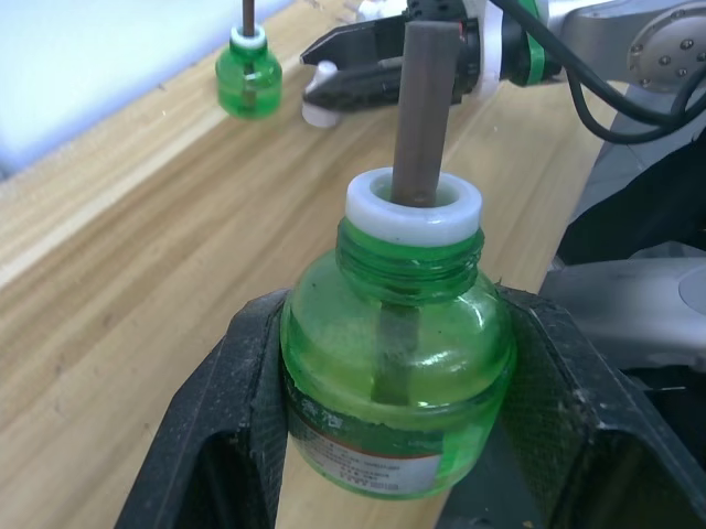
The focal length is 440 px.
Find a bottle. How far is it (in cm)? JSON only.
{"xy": [400, 276], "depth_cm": 6.7}
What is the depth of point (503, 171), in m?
0.317
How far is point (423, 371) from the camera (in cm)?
6.7
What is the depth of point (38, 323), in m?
0.211
